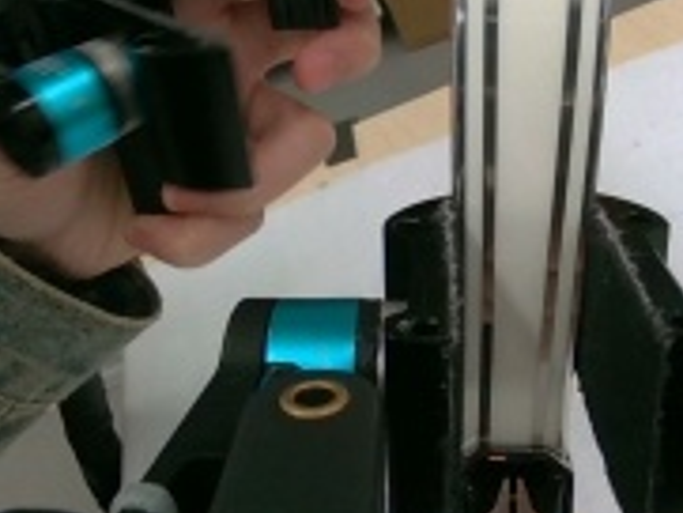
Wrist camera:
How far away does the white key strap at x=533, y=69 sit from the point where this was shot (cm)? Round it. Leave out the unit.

8

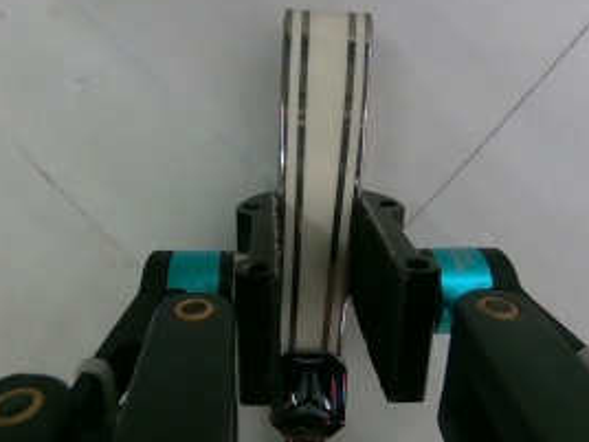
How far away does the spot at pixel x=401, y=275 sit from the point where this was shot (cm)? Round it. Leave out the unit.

7

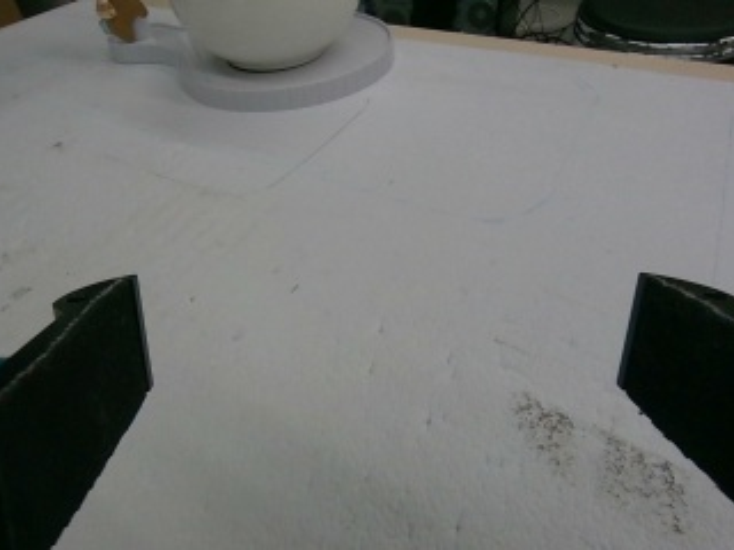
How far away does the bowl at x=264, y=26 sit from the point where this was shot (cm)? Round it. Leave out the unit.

30

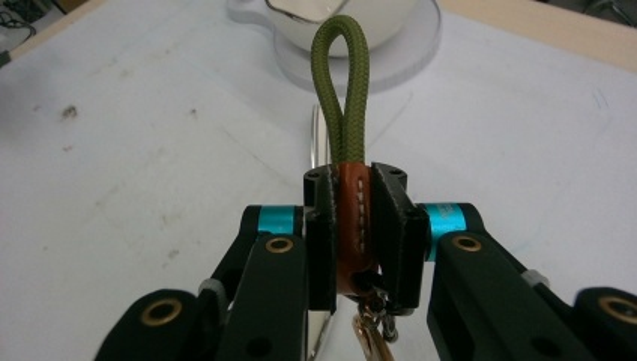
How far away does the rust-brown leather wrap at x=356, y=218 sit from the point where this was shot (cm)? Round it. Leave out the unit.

10

